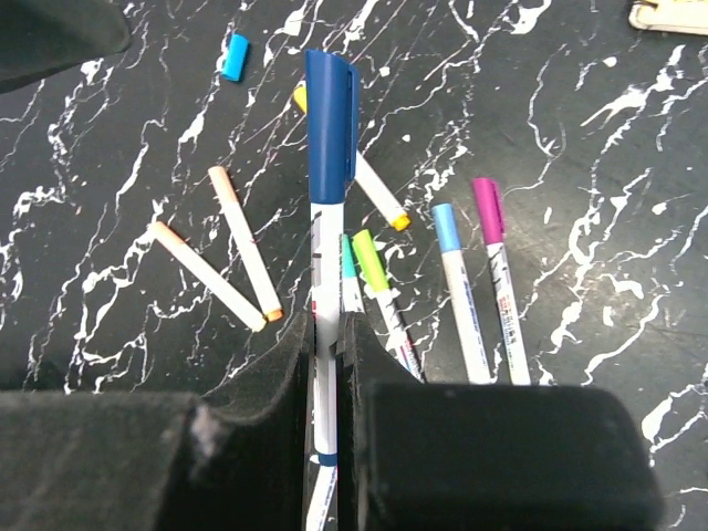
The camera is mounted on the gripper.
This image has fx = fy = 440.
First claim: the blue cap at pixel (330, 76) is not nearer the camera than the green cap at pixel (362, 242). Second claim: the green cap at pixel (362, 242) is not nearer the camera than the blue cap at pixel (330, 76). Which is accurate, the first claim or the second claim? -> the second claim
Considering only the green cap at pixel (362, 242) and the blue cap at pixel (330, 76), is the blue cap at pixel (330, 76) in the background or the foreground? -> the foreground
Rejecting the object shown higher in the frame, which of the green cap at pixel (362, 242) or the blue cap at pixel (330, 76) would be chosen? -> the green cap
